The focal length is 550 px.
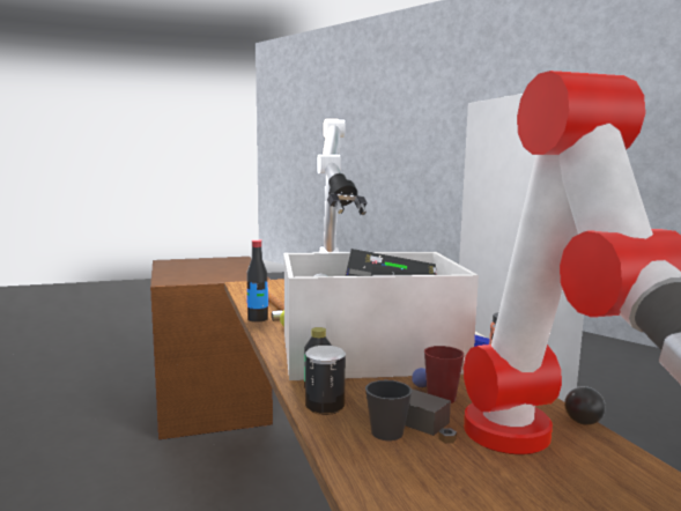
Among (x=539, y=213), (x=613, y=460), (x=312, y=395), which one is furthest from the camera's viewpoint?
(x=312, y=395)

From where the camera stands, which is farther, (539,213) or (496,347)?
(496,347)

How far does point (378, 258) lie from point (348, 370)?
1.009ft

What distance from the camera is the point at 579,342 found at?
2310 millimetres

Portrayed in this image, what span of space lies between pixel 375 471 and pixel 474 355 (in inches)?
9.92

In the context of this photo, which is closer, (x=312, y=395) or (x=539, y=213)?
(x=539, y=213)

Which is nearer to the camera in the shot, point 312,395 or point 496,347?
point 496,347

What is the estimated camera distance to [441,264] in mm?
1378

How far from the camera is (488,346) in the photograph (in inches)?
35.49

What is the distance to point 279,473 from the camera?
2.123 m

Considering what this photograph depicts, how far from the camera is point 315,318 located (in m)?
1.127

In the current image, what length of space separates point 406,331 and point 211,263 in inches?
70.22

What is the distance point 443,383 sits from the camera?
1.032 m

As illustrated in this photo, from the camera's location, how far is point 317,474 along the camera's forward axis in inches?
32.76

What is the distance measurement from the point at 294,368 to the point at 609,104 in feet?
2.475

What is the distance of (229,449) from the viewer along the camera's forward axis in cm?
229.5

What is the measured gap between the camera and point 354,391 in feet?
3.601

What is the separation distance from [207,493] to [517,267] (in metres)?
1.632

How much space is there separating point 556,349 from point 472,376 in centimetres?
152.6

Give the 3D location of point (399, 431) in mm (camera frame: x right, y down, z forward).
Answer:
(98, 293, 906)

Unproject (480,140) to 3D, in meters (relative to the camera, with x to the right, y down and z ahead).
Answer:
(0.671, -0.551, 2.640)

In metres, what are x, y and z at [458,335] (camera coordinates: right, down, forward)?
(0.254, 0.173, 1.177)

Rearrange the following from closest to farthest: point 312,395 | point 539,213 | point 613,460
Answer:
point 539,213 < point 613,460 < point 312,395
